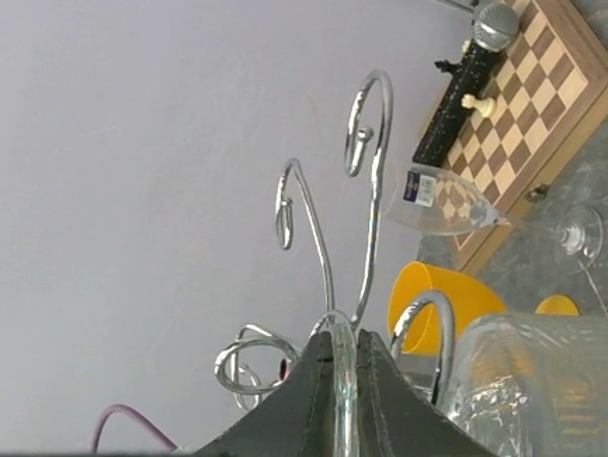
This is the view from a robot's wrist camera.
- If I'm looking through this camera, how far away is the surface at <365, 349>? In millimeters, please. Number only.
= 124
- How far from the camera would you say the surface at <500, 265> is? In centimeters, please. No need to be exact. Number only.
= 70
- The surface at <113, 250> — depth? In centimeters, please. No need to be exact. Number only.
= 86
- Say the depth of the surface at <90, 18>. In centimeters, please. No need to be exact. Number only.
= 83
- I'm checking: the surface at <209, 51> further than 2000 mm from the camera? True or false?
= false
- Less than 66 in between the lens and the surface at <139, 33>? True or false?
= true
